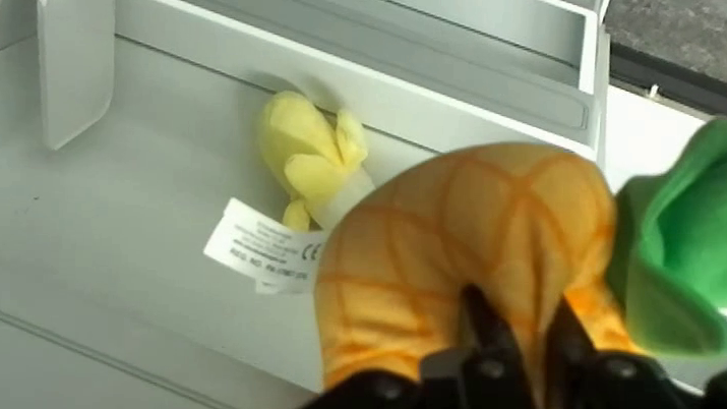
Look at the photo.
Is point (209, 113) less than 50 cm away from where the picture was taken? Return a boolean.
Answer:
False
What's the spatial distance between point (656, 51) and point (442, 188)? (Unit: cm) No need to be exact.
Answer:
Roughly 133 cm.
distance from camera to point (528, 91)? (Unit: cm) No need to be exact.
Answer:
Roughly 48 cm.
